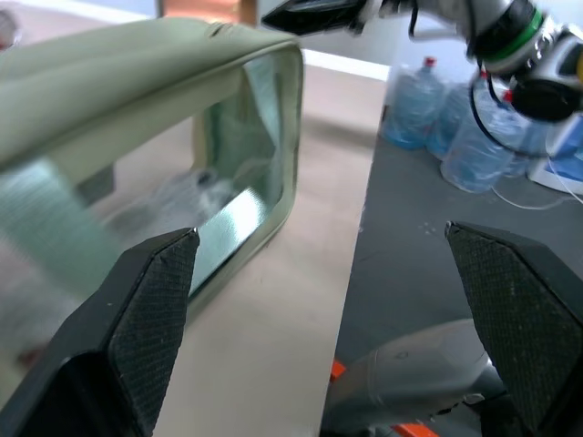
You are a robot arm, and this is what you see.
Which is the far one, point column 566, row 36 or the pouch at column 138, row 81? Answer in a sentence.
Comparing the pouch at column 138, row 81 and point column 566, row 36, the more distant object is point column 566, row 36.
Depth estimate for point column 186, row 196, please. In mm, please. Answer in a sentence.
The z-distance from the camera to point column 186, row 196 is 286 mm.
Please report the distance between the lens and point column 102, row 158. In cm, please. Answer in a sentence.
Point column 102, row 158 sits 14.5 cm from the camera.
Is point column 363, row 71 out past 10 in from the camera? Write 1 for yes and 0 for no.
1
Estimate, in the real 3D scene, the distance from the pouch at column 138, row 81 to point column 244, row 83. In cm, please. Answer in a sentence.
Taking depth into account, the pouch at column 138, row 81 and point column 244, row 83 are 8.1 cm apart.
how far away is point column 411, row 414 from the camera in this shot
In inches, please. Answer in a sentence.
Relative to the camera, point column 411, row 414 sits at a depth of 16.3 in.
